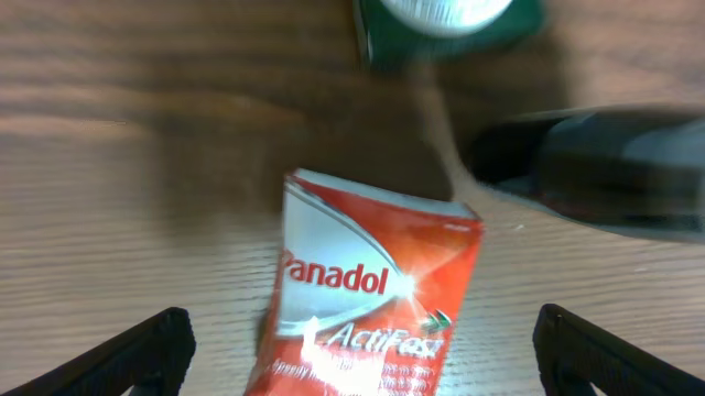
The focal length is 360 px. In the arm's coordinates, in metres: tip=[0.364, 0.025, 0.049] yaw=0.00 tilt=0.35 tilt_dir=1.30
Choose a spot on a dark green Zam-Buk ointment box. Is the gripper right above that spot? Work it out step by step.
Dark green Zam-Buk ointment box: pixel (398, 43)
Going straight down, the gripper lands at: (345, 295)
Gap right in the picture ≈ 0.018 m
Gap up in the picture ≈ 0.083 m
Picture right, in the arm's axes = (cos(yaw), sin(yaw)) = (cos(0.00), sin(0.00)) = (1.000, 0.000)
Picture up, in the arm's axes = (-sin(yaw), cos(yaw)) = (0.000, 1.000)
Move = gap right × picture right + gap up × picture up = 0.018 × (1.000, 0.000) + 0.083 × (0.000, 1.000) = (0.018, 0.083) m
Goal = tip + move = (0.364, 0.025) + (0.018, 0.083) = (0.382, 0.108) m
Distance to move = √(0.018² + 0.083²) = 0.085 m
Lined up (within 0.02 m)? 0.085 ≥ 0.02, so no
